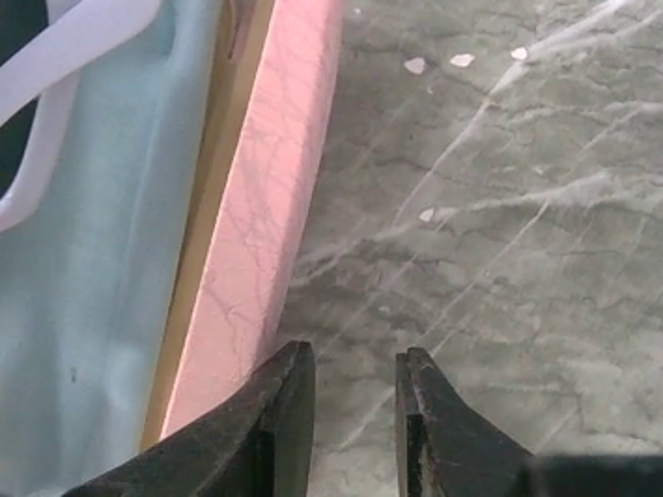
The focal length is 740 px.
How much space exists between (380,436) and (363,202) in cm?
5.7

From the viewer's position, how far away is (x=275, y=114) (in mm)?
119

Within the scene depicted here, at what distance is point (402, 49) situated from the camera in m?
0.174

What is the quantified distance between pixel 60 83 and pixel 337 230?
7.1 centimetres

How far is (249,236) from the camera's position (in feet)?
0.393

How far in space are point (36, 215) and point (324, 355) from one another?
0.072 meters

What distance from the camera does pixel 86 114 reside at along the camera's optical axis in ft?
0.488

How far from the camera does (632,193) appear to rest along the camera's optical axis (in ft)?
0.531

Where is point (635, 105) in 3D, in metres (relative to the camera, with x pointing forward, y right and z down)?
(0.162, 0.068, -0.032)

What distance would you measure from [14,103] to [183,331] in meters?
0.047

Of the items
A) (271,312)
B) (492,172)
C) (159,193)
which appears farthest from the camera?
(492,172)

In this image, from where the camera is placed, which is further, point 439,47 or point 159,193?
point 439,47

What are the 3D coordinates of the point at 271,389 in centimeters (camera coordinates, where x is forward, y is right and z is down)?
(11.6, -0.9, 2.2)

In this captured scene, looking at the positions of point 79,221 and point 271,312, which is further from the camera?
point 79,221

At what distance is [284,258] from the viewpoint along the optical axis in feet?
0.413

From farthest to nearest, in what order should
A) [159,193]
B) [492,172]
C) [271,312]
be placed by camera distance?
[492,172], [159,193], [271,312]

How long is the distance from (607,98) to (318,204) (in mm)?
72

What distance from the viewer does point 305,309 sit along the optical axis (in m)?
0.181

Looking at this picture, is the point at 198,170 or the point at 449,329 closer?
the point at 198,170

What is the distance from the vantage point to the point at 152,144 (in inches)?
5.84

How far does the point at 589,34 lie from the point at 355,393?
100 mm

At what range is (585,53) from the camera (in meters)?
0.164

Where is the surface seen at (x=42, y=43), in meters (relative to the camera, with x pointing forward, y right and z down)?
(0.126, -0.048, -0.034)
